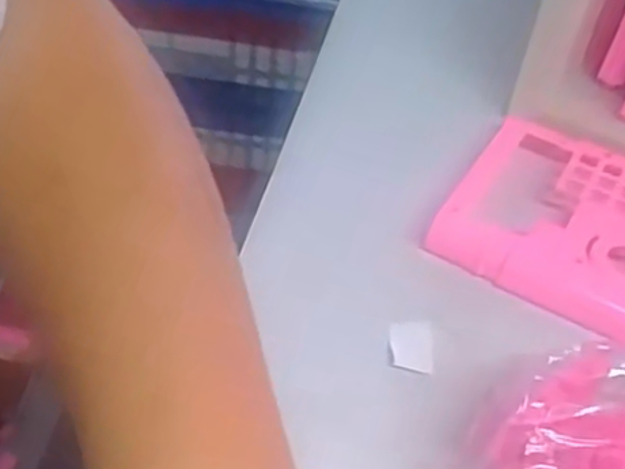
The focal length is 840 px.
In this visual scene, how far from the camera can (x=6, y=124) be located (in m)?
0.265

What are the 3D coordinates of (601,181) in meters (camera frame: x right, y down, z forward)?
(0.164, -0.029, 0.482)

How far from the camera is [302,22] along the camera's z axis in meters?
1.107

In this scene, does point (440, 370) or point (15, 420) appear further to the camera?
point (15, 420)

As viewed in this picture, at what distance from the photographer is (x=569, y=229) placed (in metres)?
0.446

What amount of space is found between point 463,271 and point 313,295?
3.20 inches

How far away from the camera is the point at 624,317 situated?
41.4 cm

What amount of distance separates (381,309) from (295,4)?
77.1 centimetres

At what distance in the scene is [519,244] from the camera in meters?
0.441

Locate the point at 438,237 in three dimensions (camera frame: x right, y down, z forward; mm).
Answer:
(67, 2, 450)

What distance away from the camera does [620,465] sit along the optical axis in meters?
0.302

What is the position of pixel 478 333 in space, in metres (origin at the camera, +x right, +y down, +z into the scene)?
(0.082, 0.049, 0.408)

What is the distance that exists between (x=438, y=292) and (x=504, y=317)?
0.036 metres

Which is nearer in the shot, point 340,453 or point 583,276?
point 340,453

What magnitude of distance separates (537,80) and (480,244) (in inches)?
6.22

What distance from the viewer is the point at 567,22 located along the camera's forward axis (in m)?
0.535

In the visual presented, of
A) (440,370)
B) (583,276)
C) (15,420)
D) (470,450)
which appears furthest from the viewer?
(15,420)

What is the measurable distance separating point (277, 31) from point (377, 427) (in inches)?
32.83

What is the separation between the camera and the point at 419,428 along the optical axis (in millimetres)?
365

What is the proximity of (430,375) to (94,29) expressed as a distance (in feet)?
0.699

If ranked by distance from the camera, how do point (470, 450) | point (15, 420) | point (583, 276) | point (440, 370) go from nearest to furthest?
point (470, 450), point (440, 370), point (583, 276), point (15, 420)

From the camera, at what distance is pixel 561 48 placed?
541mm
